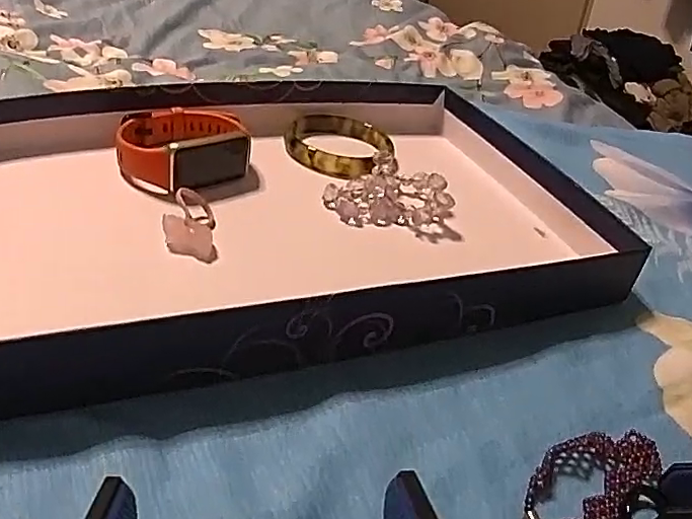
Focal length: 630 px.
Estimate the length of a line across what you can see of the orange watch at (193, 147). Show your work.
Physical size ≈ 6.3 cm
Edges: (117, 161), (250, 138)
Apparent size = √((250 - 117)² + (161 - 138)²) = 135 px
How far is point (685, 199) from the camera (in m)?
0.370
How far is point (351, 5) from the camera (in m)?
0.989
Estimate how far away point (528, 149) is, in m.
0.315
